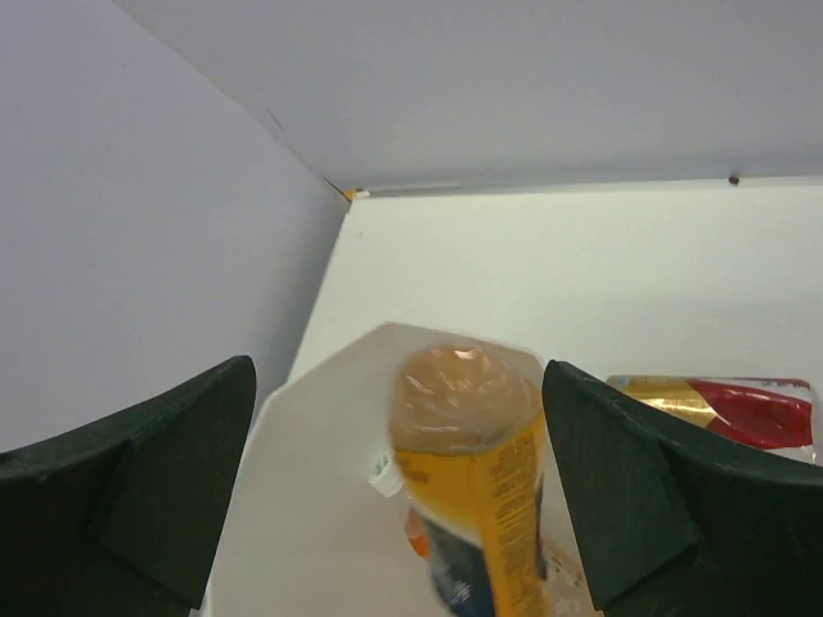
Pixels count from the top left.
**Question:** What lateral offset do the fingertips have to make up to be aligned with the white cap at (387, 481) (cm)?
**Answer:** left 1

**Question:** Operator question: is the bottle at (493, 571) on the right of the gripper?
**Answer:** yes

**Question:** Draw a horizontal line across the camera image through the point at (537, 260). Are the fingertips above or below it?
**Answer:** below

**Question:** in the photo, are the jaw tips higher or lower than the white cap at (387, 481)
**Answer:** higher

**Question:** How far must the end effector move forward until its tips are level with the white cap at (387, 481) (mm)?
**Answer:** 50

